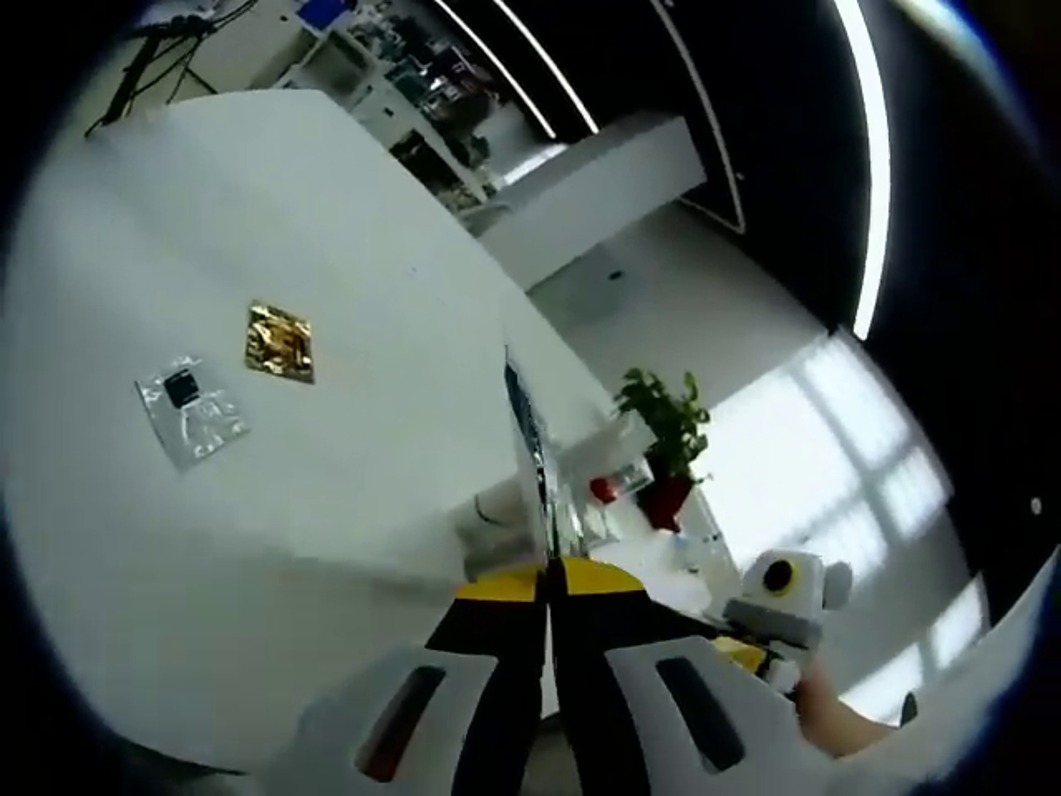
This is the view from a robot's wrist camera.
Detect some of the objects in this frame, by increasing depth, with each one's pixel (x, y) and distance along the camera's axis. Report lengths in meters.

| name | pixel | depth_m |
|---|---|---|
| gold foil packet | [277, 340] | 0.221 |
| red object | [600, 488] | 0.296 |
| green potted plant | [677, 422] | 1.006 |
| red object | [662, 499] | 1.066 |

